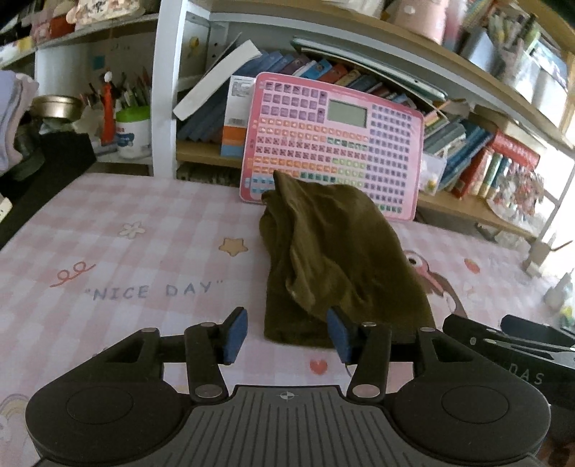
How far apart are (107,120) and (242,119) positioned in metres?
0.264

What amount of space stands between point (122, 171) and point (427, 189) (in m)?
0.636

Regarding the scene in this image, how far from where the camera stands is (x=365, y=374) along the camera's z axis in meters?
0.067

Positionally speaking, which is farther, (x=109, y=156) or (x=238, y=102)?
(x=109, y=156)

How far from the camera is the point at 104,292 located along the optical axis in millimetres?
227

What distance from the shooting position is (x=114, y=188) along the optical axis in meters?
0.378

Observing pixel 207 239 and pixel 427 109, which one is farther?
pixel 427 109

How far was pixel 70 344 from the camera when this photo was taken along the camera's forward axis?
0.567 ft

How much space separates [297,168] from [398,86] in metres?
0.242

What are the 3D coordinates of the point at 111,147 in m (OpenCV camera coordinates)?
(-0.379, -0.212, 0.454)

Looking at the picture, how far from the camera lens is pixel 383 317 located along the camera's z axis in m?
0.225

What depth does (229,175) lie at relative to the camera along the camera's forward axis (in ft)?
1.653

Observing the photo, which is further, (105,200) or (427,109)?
(427,109)

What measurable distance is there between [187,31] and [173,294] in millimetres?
485

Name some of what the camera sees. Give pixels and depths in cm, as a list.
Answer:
- pink checked table mat (125,251): 27.9 cm
- pink keyboard-style toy board (334,143): 40.4 cm
- green-lidded tub (132,132): 42.9 cm
- olive-brown garment (323,259): 25.9 cm
- bookshelf (467,151): 47.2 cm

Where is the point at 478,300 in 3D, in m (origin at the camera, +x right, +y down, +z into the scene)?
(0.289, 0.081, 0.327)

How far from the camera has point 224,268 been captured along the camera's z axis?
0.293 metres

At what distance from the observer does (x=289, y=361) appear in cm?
21.8
